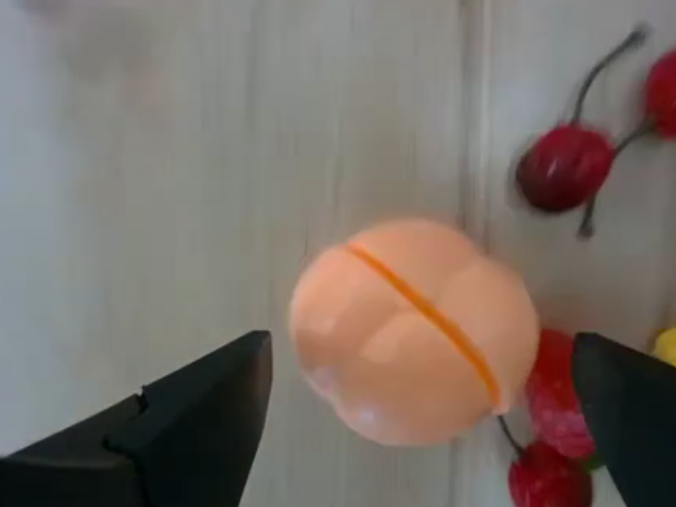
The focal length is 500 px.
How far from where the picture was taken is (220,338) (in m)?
0.148

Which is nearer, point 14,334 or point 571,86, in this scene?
point 571,86

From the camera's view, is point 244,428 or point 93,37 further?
point 93,37

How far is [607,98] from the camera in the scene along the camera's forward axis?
128mm

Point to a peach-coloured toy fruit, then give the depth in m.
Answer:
[413,331], 0.098 m

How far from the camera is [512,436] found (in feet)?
0.467

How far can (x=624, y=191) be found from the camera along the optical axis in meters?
0.131

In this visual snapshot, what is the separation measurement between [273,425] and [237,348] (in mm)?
64

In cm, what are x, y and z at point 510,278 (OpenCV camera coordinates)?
(3.9, 0.6, 11.0)

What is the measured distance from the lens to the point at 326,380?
0.107 metres

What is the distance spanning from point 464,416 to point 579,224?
66mm

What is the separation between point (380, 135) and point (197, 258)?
0.203ft

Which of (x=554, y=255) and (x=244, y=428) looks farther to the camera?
(x=554, y=255)

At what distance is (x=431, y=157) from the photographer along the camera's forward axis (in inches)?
5.32

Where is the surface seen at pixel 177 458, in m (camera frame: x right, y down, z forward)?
(-0.021, 0.028, 0.068)

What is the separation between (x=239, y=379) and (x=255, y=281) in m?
0.059

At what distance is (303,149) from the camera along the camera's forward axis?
0.454 feet

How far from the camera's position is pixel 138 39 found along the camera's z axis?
139mm
